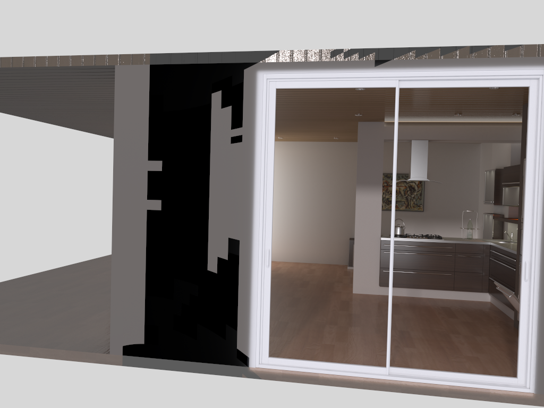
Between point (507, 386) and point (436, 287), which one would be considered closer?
point (507, 386)

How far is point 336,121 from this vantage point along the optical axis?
7393 mm

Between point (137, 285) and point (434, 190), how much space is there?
24.4ft

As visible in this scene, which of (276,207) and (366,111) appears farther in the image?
(276,207)

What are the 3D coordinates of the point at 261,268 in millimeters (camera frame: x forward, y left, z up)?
(4172, 96, -567)

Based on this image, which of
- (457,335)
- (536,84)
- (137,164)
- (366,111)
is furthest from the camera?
(366,111)

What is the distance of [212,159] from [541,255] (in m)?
2.84

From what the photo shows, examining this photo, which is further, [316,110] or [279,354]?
[316,110]

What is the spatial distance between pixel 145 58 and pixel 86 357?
2.86 metres

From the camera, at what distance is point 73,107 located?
22.1ft

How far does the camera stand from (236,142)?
418 cm

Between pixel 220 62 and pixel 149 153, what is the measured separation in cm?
104

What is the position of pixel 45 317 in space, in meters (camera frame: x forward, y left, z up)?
(5.61, 2.70, -1.35)

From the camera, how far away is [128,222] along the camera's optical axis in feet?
14.3

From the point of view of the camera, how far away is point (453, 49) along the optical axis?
385cm

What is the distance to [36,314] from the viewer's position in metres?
5.72

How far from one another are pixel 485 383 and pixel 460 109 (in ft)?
11.7

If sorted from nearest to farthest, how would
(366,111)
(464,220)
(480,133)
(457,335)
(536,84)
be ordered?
(536,84)
(457,335)
(366,111)
(480,133)
(464,220)

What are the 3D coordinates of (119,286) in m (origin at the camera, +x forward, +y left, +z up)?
(4.40, 1.43, -0.77)

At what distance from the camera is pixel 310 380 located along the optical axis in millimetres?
4111

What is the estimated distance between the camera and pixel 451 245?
710cm

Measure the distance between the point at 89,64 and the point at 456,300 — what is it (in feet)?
19.5

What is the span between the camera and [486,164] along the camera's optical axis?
370 inches
